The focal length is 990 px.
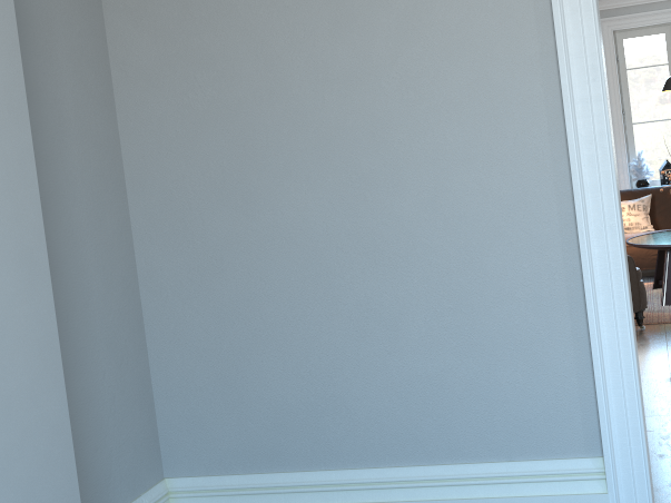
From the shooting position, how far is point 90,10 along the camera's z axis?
3.37 meters

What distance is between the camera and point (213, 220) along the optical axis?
3409 mm

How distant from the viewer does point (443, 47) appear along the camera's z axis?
122 inches

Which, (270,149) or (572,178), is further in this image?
(270,149)

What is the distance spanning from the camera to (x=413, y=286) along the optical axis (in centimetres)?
322

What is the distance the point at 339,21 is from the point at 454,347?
3.69ft

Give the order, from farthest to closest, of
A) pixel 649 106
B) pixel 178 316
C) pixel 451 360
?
1. pixel 649 106
2. pixel 178 316
3. pixel 451 360

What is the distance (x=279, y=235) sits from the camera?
3.34m

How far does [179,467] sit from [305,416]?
0.51 metres

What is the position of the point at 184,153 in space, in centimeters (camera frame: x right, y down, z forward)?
(-51, -34, 341)

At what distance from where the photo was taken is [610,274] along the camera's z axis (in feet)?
9.86

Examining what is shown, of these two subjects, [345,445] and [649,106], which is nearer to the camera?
[345,445]

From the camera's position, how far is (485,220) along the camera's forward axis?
10.2ft

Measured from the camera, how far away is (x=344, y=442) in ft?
11.0

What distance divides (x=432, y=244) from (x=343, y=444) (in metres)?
0.75

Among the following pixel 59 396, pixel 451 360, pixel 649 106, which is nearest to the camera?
pixel 59 396

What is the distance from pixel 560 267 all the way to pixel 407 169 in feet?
1.90

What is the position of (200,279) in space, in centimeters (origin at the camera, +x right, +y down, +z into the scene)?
(-46, 10, 345)

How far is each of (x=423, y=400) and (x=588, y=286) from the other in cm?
67

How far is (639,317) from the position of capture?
6.70m

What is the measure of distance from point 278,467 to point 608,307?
125cm

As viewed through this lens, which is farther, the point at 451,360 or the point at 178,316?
the point at 178,316

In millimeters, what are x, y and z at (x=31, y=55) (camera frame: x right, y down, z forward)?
(-911, -593, 3034)
